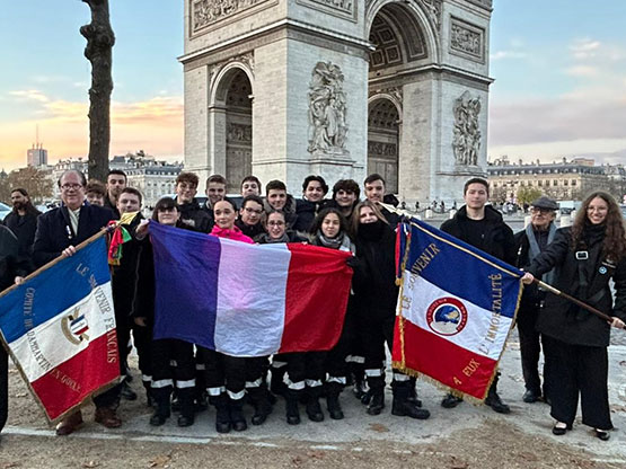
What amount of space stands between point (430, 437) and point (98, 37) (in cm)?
677

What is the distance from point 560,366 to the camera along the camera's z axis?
4.39 meters

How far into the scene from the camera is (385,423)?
14.5ft

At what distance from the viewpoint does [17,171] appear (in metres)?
70.3

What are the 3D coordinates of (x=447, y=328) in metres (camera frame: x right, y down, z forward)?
(1.12, 0.79, 4.59)

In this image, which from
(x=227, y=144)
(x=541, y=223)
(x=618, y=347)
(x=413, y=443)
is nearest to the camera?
(x=413, y=443)

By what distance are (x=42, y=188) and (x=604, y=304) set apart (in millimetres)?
75203

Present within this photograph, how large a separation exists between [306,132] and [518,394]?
59.8 feet

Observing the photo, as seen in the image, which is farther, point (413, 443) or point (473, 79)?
point (473, 79)

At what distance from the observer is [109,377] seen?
167 inches

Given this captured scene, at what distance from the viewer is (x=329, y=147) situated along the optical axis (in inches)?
899

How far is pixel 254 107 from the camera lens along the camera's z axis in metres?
23.0

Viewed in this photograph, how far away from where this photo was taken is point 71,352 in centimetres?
415

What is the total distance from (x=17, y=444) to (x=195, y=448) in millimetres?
1309

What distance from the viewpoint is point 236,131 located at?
26439 mm

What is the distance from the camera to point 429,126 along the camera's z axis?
2758 centimetres

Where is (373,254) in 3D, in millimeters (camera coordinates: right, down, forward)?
(507, 165, 4574)

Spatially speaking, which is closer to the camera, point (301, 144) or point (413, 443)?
point (413, 443)

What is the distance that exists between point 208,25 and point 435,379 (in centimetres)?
2406

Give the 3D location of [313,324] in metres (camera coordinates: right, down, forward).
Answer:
(0.00, 0.74, 4.53)

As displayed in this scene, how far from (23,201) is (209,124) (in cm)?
2040

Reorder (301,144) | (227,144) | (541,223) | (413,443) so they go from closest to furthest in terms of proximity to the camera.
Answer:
1. (413,443)
2. (541,223)
3. (301,144)
4. (227,144)

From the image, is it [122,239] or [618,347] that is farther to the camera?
[618,347]
